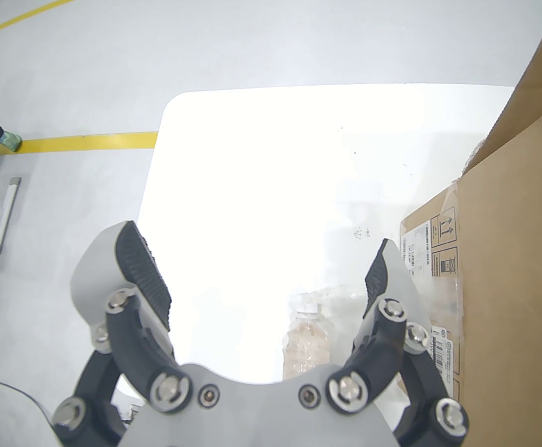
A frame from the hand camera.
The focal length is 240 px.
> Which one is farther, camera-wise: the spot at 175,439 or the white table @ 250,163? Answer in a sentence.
For the spot at 175,439 versus the white table @ 250,163, the deeper object is the white table @ 250,163.
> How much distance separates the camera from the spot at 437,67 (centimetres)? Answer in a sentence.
The spot at 437,67 appears at a camera distance of 113.1 centimetres.
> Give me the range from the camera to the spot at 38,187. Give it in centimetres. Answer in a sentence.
Along the camera's viewing axis, the spot at 38,187 is 131.1 centimetres out.
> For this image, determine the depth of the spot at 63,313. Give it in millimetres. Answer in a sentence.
The distance between the lens and the spot at 63,313 is 1092 millimetres.
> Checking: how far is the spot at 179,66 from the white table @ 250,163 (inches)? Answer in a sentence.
The real-world distance between the spot at 179,66 and the white table @ 250,163 is approximately 53.0 inches.
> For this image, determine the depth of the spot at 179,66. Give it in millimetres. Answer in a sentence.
The camera sees the spot at 179,66 at a depth of 1377 millimetres.
